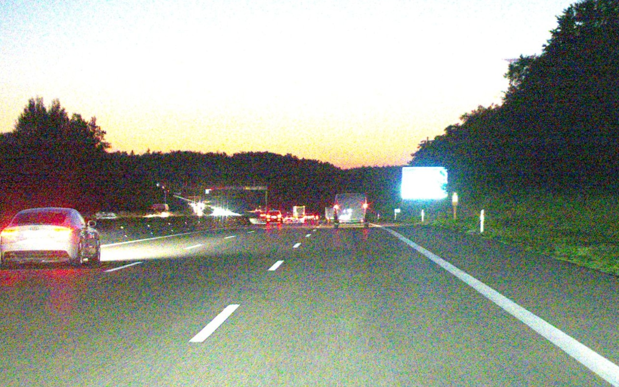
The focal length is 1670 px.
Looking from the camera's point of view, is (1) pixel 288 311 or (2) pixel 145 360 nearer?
(2) pixel 145 360

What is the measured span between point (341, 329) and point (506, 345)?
263 centimetres

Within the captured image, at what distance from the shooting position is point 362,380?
13976mm

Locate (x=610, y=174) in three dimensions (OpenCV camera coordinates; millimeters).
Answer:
(14066, -875, 77885)

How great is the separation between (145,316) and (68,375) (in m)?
7.18

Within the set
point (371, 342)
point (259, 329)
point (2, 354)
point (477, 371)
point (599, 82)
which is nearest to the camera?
point (477, 371)

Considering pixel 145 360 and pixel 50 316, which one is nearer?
pixel 145 360

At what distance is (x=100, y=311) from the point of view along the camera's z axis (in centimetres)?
2243

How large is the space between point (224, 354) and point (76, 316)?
5.33 metres

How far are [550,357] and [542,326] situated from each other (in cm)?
384

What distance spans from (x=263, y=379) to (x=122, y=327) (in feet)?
18.6

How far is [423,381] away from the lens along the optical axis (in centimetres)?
1392

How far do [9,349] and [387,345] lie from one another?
12.6 feet

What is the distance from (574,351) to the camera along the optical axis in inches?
657

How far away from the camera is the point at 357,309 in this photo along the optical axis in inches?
898

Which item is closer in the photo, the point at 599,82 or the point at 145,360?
the point at 145,360

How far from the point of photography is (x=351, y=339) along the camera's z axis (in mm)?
18074

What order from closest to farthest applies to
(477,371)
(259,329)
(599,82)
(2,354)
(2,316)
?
1. (477,371)
2. (2,354)
3. (259,329)
4. (2,316)
5. (599,82)

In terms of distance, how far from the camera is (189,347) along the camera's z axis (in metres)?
17.1

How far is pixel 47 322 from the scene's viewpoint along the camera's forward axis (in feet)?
67.5

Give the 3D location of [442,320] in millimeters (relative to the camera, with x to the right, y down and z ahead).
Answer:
(1644, 1565, 20674)

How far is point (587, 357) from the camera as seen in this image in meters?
16.2

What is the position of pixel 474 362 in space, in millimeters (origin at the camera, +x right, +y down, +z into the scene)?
(1532, 1561, 15498)
